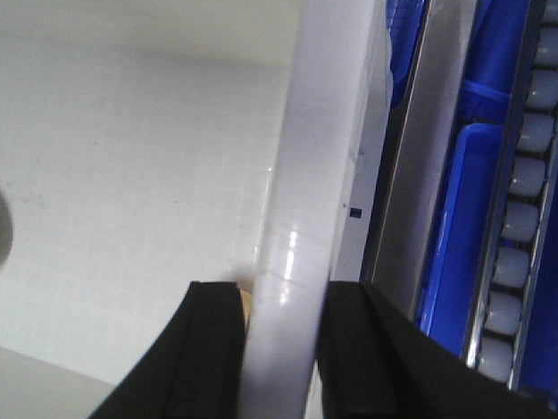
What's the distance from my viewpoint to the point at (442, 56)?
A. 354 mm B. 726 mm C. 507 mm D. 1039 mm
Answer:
A.
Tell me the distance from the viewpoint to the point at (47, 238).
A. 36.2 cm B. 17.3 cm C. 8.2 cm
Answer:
A.
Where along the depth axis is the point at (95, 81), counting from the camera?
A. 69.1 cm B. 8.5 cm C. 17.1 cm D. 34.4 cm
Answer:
D.
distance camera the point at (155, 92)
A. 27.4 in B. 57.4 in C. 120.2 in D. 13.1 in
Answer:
D.
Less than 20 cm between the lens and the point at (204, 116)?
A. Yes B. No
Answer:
B.
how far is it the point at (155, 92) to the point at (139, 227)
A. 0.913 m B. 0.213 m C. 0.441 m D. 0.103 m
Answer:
D.
